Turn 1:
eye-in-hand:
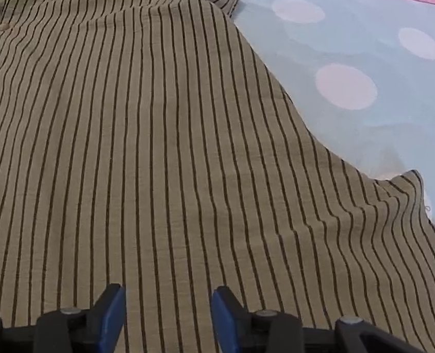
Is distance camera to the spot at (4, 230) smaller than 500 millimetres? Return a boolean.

True

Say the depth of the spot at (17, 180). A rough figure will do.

286 millimetres.

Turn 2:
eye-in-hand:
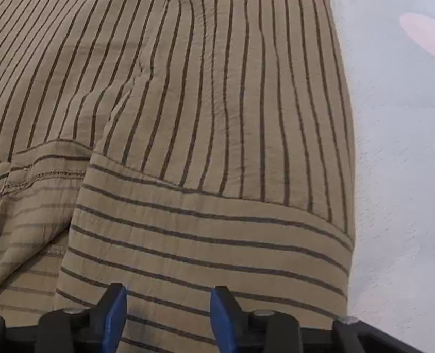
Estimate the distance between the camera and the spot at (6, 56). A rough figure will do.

264 millimetres.

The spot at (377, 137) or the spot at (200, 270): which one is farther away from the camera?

The spot at (377, 137).

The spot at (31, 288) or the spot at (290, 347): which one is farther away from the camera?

The spot at (31, 288).

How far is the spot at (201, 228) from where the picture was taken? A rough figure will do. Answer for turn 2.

200 millimetres.

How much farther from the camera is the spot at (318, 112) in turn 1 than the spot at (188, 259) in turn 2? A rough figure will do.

175 millimetres.

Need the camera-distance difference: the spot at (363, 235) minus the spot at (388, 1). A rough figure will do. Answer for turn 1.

-246 millimetres.

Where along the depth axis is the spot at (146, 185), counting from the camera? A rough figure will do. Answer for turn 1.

290 millimetres.

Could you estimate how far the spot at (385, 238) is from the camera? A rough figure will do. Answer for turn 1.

283 millimetres.

